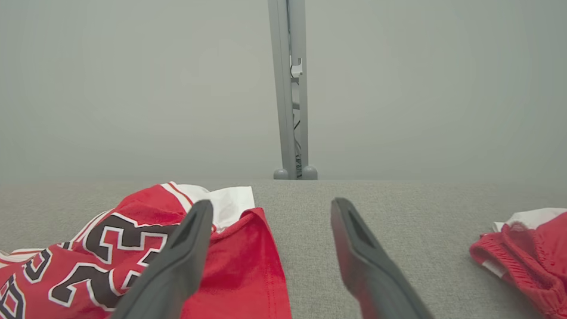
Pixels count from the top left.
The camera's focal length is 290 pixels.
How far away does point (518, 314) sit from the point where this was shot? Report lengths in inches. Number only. 8.7
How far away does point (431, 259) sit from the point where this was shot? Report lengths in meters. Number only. 0.278
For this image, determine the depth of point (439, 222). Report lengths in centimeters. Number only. 33.1
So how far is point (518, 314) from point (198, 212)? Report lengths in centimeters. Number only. 26.4
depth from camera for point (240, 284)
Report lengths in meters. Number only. 0.243
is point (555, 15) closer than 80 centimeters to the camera Yes.
